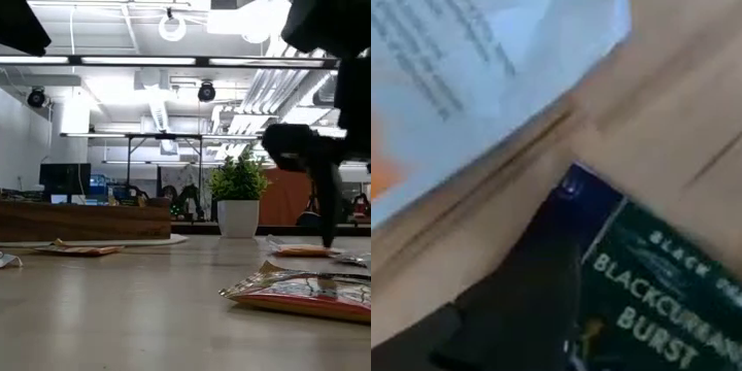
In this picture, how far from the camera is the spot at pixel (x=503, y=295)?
3.1 inches
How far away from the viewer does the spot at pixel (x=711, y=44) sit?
4.4 inches
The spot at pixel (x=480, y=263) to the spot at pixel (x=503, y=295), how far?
1.5 inches
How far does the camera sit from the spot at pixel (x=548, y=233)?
4.4 inches
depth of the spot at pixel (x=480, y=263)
4.6 inches
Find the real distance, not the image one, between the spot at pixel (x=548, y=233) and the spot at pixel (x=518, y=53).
1.4 inches
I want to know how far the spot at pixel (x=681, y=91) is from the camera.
4.5 inches
